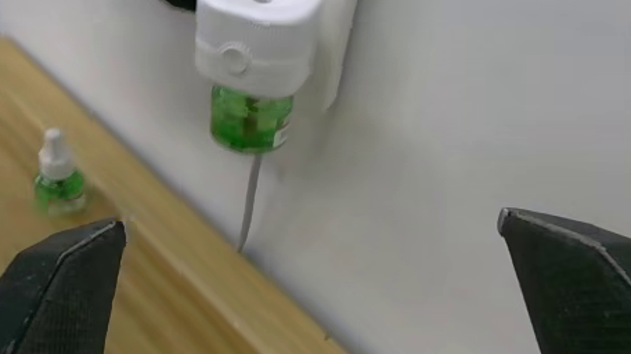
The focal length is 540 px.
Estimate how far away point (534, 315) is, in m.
0.093
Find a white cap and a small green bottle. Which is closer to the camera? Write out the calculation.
White cap: pixel (256, 14), depth: about 23.6 cm
Small green bottle: pixel (249, 125), depth: about 28.0 cm
Comparison: 23.6 < 28.0
Closer: white cap
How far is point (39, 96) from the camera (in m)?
0.627
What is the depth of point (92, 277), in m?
0.085
